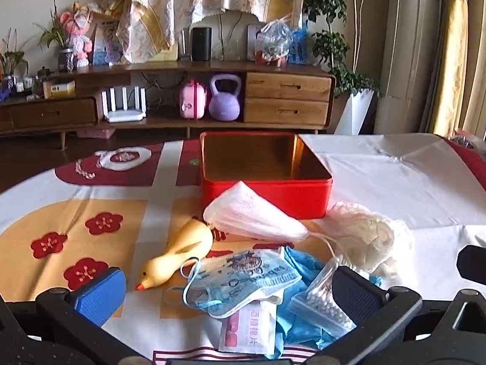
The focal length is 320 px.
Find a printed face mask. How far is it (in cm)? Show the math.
Position in the image: (224, 283)
Edges: (182, 295), (296, 271)
Size in pixels = sqrt((296 - 182)^2 + (295 - 271)^2) = 116 px
True size: about 10.5 cm
Depth = focal length * true size / size in pixels = 320 * 10.5 / 116 = 29.0 cm
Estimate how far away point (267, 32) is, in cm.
167.0
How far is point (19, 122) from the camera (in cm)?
162.1
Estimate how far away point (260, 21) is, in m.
1.767
